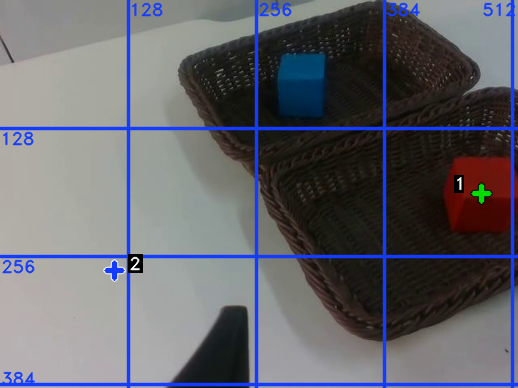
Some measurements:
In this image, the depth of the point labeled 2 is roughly 18.4 inches.
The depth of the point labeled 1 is 16.8 inches.
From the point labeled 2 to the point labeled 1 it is 13.2 inches.
